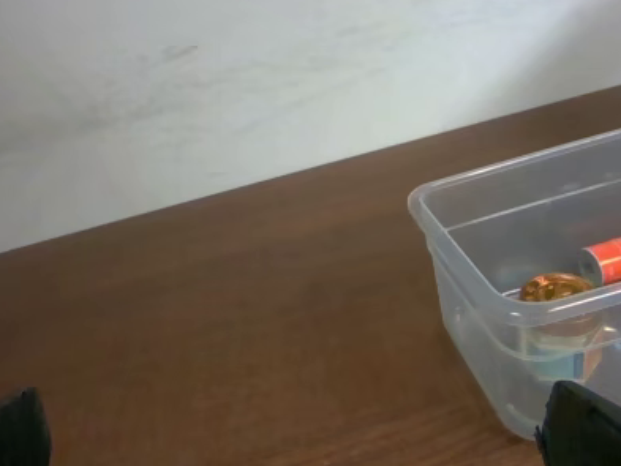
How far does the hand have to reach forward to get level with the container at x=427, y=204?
8.6 in
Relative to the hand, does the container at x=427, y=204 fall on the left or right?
Right
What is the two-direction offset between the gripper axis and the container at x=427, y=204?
Right 3.1 in; down 2.0 in
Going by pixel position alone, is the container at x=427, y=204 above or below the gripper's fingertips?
Above
